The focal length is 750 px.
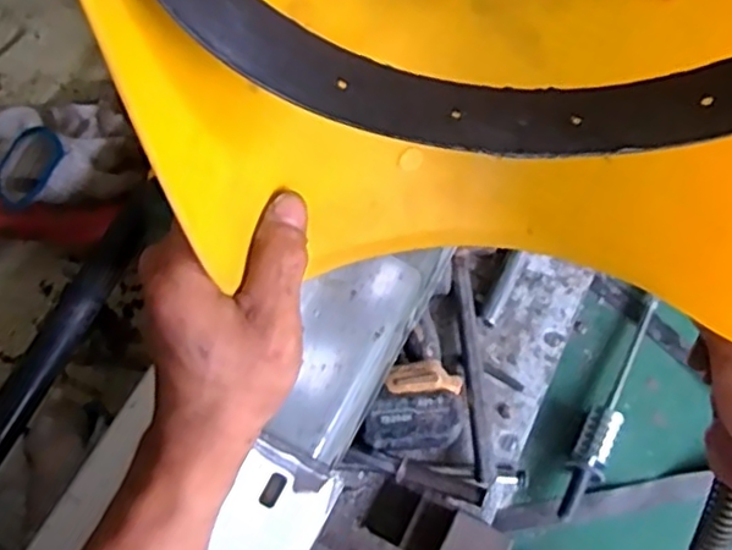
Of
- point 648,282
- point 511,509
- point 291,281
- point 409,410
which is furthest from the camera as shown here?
point 511,509

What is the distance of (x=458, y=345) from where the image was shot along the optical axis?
3.056ft

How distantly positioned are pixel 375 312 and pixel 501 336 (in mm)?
502

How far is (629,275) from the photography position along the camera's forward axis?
1.170 feet

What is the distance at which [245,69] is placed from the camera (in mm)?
217

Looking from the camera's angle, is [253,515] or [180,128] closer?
[180,128]

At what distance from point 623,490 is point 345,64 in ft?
4.27

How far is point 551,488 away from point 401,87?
1.26m

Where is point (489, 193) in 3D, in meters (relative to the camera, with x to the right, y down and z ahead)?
(0.064, -0.042, 0.384)

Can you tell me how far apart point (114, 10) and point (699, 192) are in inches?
9.51

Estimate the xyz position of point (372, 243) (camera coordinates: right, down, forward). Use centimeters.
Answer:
(0.3, -1.6, 38.5)

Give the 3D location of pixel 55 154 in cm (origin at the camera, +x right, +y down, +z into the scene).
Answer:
(-21.2, -8.2, 51.2)

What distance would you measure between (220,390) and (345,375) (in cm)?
16.4

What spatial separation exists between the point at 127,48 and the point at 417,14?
0.14 metres

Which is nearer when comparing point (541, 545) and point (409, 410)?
point (409, 410)

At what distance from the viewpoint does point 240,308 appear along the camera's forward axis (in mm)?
306

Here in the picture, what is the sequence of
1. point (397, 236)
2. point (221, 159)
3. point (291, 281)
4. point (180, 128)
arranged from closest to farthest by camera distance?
point (180, 128) < point (221, 159) < point (291, 281) < point (397, 236)

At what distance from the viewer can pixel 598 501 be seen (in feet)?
4.51

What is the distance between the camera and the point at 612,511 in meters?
1.35

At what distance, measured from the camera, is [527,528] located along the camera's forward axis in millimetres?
1354

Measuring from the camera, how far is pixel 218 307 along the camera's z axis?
29.6 centimetres

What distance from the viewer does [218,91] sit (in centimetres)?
26.9

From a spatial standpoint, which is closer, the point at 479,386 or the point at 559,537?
the point at 479,386
